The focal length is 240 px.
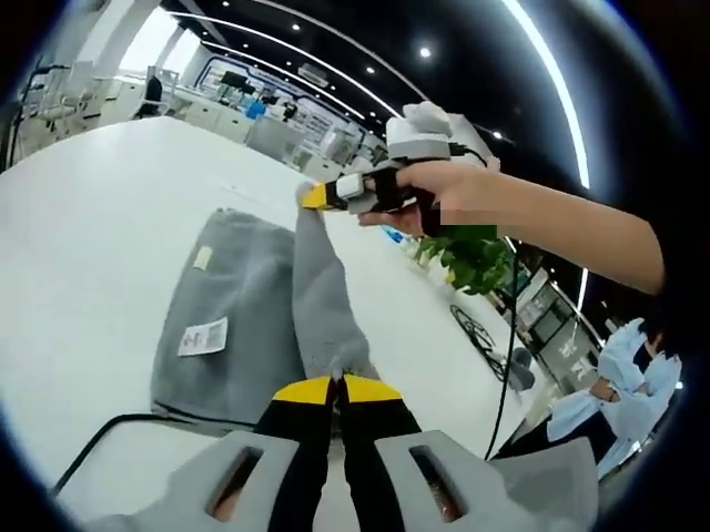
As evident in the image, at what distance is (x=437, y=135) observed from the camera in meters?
0.204

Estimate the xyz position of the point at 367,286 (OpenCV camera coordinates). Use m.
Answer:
(0.045, 0.033, 0.474)

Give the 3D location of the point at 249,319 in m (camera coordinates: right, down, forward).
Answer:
(-0.099, 0.051, 0.226)

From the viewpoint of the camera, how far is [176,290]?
7.56 inches

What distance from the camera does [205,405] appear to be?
0.131m

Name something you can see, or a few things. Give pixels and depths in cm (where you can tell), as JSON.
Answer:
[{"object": "grey towel", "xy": [239, 316], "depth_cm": 22.1}, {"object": "white desk", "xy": [78, 244]}]

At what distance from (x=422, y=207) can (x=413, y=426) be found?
0.216 m

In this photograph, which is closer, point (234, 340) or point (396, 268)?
point (234, 340)

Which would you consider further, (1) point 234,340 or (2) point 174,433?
(1) point 234,340

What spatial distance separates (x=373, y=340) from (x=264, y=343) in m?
0.174

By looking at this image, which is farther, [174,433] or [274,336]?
[274,336]

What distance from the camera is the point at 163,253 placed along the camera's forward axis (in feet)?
0.698

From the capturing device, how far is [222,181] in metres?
0.461

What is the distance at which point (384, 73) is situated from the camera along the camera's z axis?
3275 millimetres

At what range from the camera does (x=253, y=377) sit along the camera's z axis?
0.178m

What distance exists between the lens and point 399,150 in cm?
21.6

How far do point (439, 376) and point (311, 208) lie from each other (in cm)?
34.3

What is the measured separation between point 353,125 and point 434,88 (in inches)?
119.42
